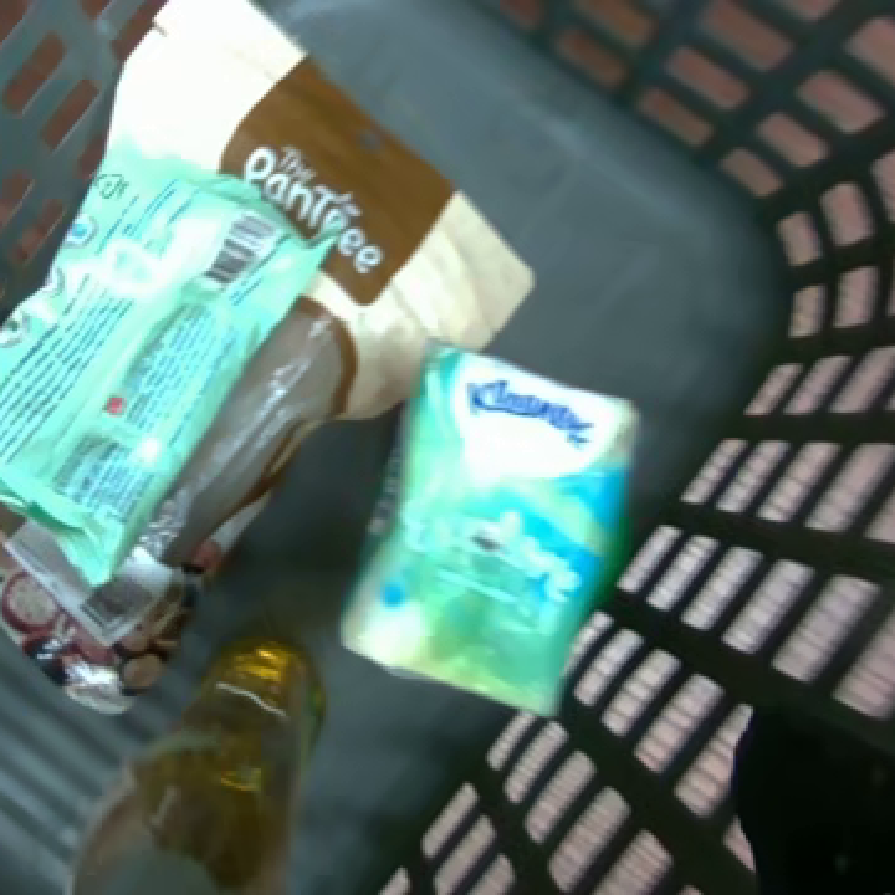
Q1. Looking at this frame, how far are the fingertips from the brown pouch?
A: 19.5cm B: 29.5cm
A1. A

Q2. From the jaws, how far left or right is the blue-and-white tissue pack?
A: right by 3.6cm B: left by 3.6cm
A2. A

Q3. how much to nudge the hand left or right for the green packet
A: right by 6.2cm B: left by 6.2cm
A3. B

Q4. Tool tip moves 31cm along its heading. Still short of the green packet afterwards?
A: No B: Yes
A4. A

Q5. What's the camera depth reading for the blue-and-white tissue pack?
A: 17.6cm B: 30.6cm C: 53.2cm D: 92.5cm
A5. A

